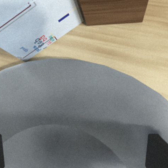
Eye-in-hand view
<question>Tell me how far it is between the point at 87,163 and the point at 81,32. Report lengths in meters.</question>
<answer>0.098 m</answer>
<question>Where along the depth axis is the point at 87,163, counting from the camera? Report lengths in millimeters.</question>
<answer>118 mm</answer>
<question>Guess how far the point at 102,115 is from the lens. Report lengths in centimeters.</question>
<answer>11.7 cm</answer>
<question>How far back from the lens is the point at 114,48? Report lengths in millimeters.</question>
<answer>134 mm</answer>
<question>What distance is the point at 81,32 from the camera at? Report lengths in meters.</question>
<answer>0.141 m</answer>
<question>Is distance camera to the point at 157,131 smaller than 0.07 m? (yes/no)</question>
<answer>No</answer>
